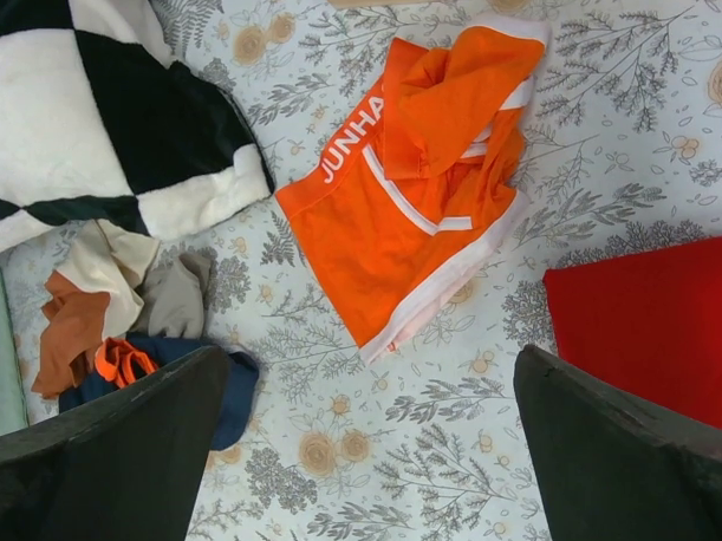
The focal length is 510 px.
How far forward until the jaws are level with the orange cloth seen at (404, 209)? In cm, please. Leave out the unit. 25.0
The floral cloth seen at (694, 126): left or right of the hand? right
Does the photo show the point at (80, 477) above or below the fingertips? below
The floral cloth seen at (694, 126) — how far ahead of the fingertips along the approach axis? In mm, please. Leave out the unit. 228
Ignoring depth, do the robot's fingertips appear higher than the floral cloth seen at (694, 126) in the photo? no
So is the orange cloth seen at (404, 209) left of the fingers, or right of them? right
